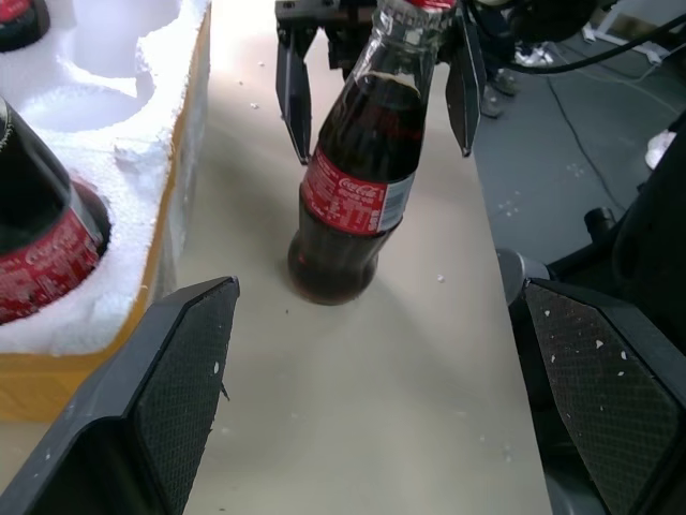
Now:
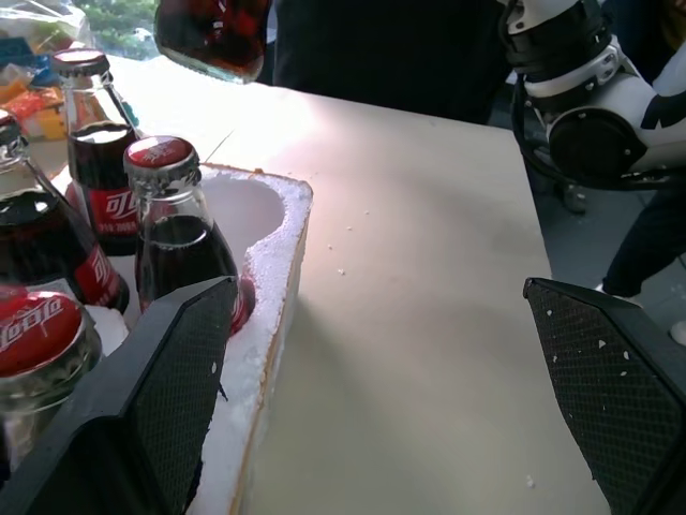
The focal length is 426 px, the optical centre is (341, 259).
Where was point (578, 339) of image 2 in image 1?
on the gripper
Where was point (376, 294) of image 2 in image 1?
hidden
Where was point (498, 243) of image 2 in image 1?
hidden
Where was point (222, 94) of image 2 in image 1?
out of view
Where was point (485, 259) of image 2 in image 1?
hidden
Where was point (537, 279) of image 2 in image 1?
on the gripper
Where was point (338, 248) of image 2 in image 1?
[249, 83]
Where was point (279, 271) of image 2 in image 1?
[179, 61]
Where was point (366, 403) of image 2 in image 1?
[286, 224]
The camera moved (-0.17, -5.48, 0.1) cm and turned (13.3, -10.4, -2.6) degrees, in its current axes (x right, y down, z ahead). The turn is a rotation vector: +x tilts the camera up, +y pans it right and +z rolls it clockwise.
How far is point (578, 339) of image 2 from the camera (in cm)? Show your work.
Match in image 1: it moves with the camera, so can't triangulate
Depth by eye ~ 8.1 cm
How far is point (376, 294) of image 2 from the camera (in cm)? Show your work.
Match in image 1: hidden, so can't triangulate
Depth by eye ~ 36.2 cm
